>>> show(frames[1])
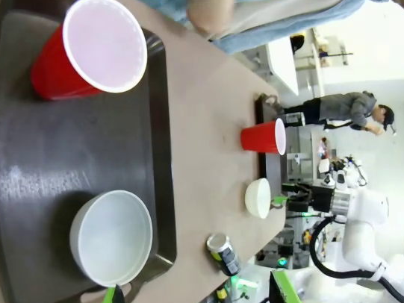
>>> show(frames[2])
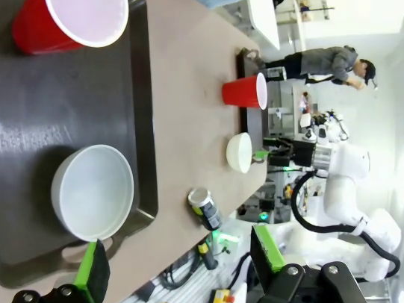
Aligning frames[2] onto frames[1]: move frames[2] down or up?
down
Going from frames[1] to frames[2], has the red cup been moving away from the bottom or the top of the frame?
the bottom
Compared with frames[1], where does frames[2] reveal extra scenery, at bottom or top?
bottom
